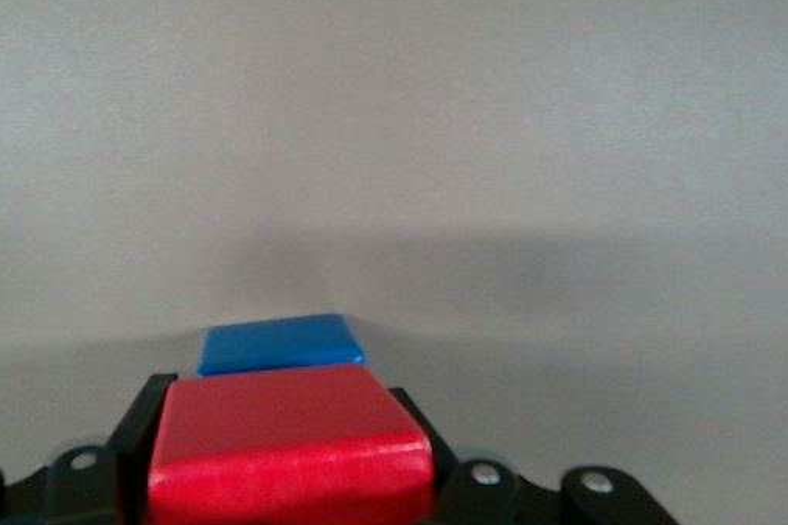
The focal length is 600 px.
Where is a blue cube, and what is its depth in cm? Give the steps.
Location: (278, 345)
Opposite edges: (202, 350), (355, 337)
Size in the image = √((355 - 202)² + (350 - 337)²) = 154 px
True size ≈ 4.8 cm
Distance = focal length · true size / size in the image = 600 · 4.8 / 154 = 18.7 cm
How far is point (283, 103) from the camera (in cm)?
22.0
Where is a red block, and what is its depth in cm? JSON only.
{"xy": [289, 468], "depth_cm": 10.7}
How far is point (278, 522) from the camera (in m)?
0.11
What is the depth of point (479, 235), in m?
0.23
